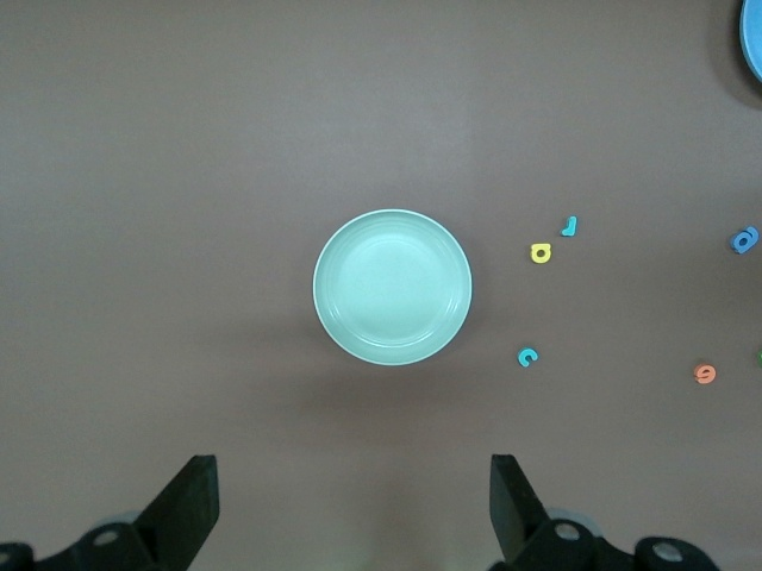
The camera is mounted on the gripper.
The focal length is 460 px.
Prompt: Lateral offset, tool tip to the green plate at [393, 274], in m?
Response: right by 0.021

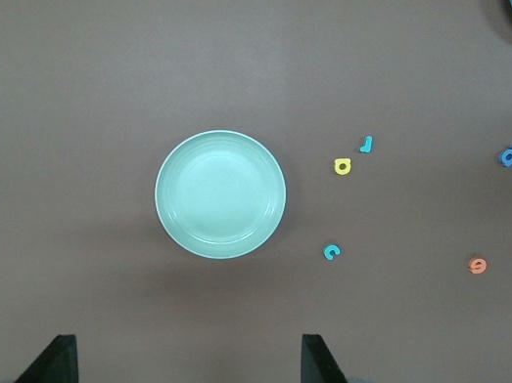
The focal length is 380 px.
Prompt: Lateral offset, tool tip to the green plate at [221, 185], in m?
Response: right by 0.021

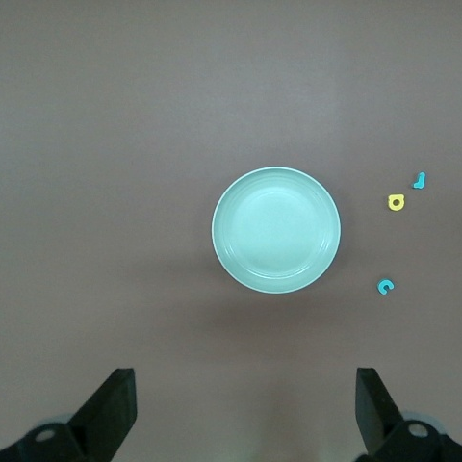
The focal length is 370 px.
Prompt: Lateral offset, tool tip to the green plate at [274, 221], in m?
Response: right by 0.016

